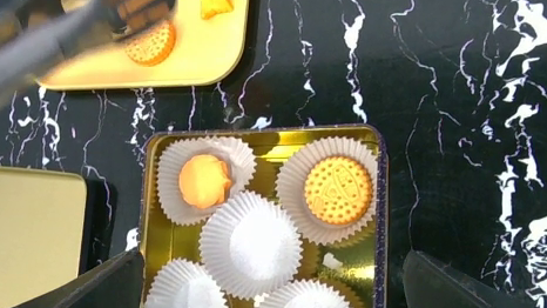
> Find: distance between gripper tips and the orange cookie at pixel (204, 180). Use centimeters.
roughly 21.3 centimeters
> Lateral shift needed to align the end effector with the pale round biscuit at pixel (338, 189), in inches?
1.8 inches right
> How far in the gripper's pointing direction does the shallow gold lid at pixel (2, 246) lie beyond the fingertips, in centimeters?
roughly 16.8 centimeters
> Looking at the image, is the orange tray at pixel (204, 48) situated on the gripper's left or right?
left
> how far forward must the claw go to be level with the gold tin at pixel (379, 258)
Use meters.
roughly 0.073 meters
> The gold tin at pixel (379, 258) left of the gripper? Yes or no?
no
